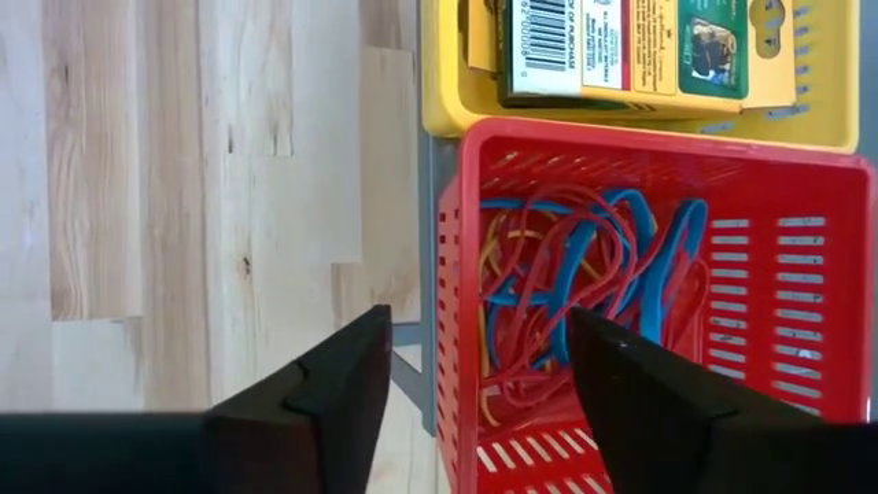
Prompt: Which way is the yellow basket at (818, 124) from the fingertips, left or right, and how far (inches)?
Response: Around 4.9 in to the right.

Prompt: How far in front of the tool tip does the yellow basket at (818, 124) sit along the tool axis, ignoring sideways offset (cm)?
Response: 6.8 cm in the pointing direction.

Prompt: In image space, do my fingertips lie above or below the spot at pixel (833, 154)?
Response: In the photo, the fingertips are below the spot at pixel (833, 154).

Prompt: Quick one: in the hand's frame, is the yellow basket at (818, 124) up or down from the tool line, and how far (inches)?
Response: The gripper should go 1.6 in up.

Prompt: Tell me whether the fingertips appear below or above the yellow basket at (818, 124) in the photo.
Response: The fingertips appear below the yellow basket at (818, 124) in the photo.

